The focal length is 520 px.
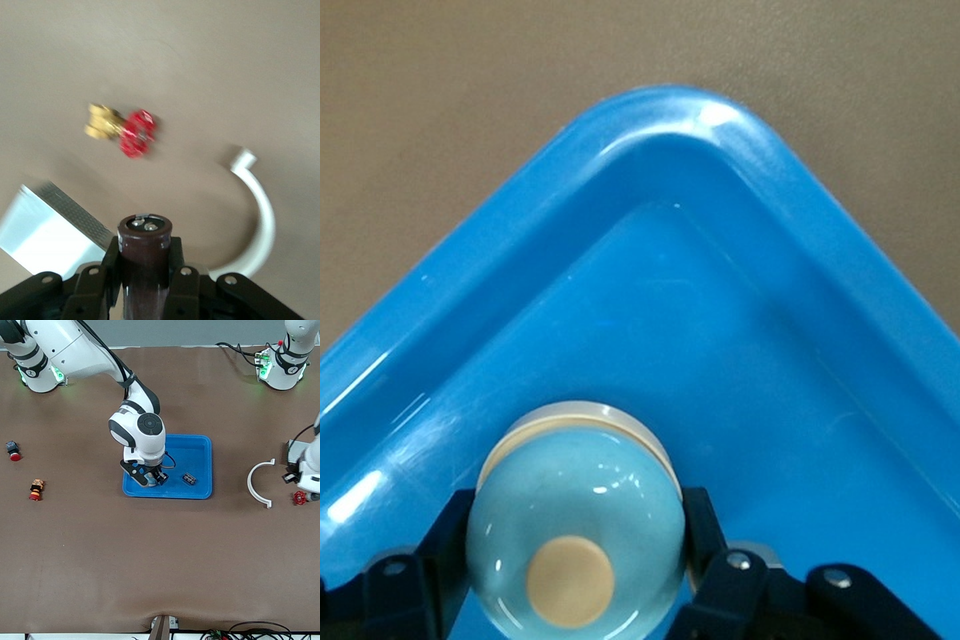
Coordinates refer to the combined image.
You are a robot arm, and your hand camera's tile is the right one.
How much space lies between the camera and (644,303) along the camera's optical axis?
16.1 centimetres

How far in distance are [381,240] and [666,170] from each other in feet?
0.303

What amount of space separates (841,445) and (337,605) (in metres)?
0.142

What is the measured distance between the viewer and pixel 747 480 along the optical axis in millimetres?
165

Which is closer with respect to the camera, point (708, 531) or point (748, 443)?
point (708, 531)

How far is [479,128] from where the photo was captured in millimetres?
159

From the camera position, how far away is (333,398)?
128mm

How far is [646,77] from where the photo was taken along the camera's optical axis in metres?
0.160

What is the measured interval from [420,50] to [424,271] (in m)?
0.080

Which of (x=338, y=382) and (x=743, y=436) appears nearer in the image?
(x=338, y=382)

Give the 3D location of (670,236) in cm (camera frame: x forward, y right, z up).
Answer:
(16.0, 0.9, 2.6)

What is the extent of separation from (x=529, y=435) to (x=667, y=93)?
3.83 inches

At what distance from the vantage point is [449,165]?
0.523 ft

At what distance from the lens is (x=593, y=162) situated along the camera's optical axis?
128 millimetres

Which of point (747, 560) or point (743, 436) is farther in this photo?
point (743, 436)

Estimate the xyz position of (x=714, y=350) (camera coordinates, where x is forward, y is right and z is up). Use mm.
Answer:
(162, 23, -9)

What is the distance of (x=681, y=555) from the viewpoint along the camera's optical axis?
0.130 m

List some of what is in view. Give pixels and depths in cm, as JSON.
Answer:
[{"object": "blue bell", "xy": [576, 513], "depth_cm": 11.9}]
